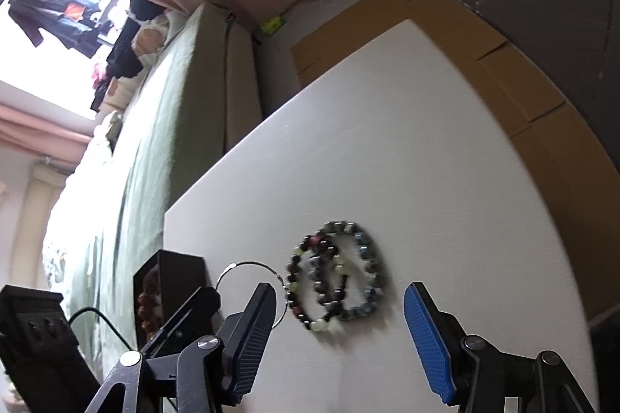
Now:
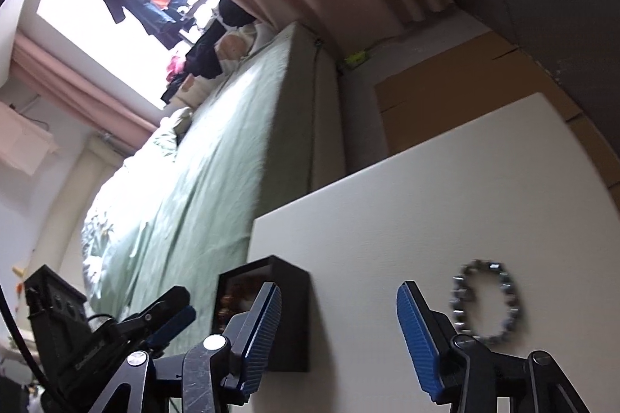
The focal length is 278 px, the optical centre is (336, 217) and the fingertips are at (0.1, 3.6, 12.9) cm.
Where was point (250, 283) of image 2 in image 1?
[156, 278]
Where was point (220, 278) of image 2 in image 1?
[135, 278]
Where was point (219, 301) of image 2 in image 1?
[136, 300]
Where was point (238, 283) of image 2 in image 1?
[148, 280]
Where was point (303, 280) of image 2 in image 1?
[198, 266]
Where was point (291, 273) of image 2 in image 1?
[181, 262]
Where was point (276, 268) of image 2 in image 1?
[163, 261]
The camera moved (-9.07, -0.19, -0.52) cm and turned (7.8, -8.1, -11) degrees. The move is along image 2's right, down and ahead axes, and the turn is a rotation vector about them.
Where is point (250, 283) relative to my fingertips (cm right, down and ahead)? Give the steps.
In image 1: (156, 278)
Lens distortion: too large to triangulate
Depth by eye: about 30.9 cm
Right of the camera: about -10.0 cm
Down from the camera: about 7.7 cm
Offset = (right, down, depth) - fingertips = (-10.0, 7.7, 30.9) - (0.1, 3.6, 12.9) = (-10.1, 4.1, 18.0) cm
If I closed now, would that point be between the fingertips? no
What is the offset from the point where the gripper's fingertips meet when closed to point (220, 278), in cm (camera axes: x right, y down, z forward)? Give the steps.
In image 1: (135, 278)
Lens distortion: too large to triangulate
Depth by eye: about 31.5 cm
Right of the camera: about -14.2 cm
Down from the camera: about 7.4 cm
Offset = (right, down, depth) - fingertips = (-14.2, 7.4, 31.5) - (0.1, 3.6, 12.9) = (-14.3, 3.8, 18.6) cm
If I closed now, would that point be between the fingertips? no
